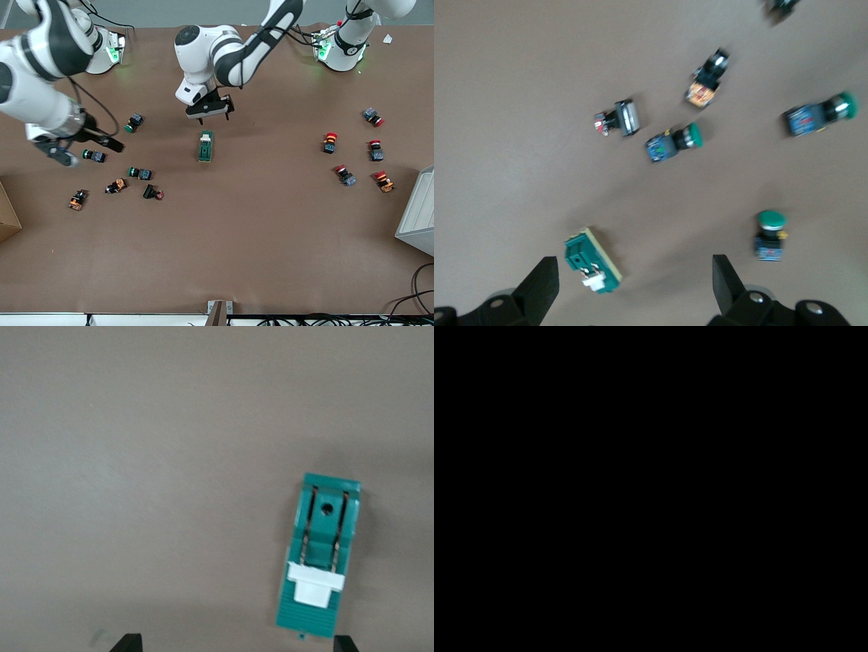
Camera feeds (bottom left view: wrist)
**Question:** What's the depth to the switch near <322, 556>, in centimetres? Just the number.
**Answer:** 22.9

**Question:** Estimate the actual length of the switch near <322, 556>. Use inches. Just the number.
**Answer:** 4.8

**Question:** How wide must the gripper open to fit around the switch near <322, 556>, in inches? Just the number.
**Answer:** 1.7

